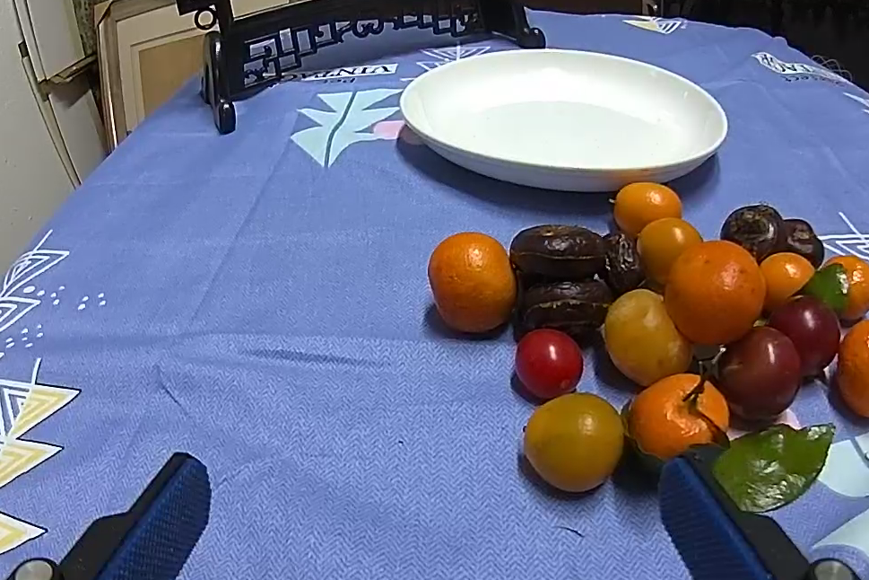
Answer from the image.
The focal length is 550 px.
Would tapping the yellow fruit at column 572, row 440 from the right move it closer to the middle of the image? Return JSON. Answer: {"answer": "yes"}
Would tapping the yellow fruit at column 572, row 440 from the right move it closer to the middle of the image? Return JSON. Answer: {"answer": "yes"}
